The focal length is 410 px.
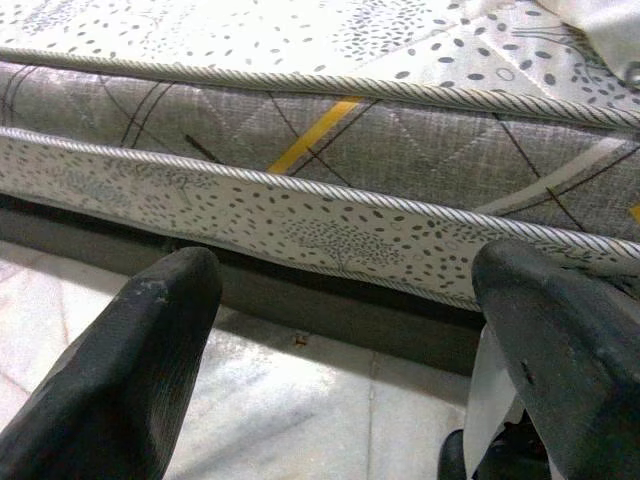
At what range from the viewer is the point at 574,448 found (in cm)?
6.4

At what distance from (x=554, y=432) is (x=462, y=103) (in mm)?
185

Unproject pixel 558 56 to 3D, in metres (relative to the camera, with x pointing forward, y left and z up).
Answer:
(0.226, -0.131, 0.102)

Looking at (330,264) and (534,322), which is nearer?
(534,322)

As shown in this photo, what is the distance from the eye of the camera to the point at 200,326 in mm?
88

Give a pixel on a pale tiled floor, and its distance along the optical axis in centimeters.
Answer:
(300, 421), 56.3 centimeters

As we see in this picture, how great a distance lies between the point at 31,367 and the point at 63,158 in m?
0.435

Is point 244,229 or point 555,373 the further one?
point 244,229

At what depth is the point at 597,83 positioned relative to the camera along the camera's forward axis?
0.690ft

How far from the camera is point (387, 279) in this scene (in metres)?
0.370

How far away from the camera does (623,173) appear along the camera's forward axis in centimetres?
20.3

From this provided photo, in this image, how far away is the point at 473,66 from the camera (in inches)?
9.26

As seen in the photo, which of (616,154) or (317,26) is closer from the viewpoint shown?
(616,154)

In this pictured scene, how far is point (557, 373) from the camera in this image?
66 millimetres

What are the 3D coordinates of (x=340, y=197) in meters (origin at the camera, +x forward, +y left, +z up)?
(0.283, -0.012, 0.029)

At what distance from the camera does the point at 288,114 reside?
10.19 inches

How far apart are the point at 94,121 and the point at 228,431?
1.439 ft

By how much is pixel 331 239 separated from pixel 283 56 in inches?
5.72
